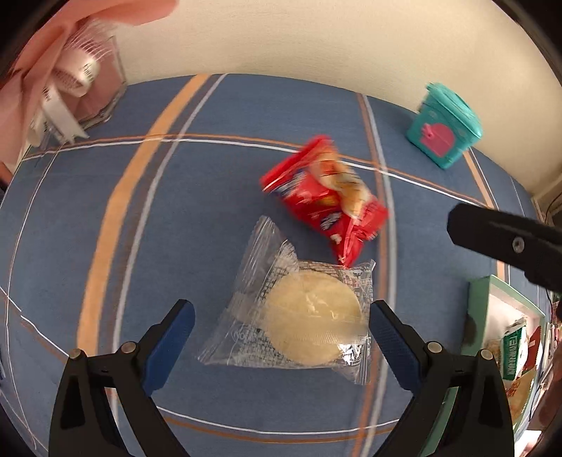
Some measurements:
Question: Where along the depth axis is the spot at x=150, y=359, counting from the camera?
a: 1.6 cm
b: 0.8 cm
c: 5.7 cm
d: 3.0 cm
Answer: c

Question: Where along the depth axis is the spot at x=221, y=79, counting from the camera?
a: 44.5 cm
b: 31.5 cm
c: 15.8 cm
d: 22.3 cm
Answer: d

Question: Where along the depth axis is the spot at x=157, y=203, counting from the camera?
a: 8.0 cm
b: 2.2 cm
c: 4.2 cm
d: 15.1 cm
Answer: d

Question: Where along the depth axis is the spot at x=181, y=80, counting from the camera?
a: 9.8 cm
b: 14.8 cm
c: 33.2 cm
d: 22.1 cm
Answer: d

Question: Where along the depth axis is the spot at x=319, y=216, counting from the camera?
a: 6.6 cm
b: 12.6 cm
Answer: b

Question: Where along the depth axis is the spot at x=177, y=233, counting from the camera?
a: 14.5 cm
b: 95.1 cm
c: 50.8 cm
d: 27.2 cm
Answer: a

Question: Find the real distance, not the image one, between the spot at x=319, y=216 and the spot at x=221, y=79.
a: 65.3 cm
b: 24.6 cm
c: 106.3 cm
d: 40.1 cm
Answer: b

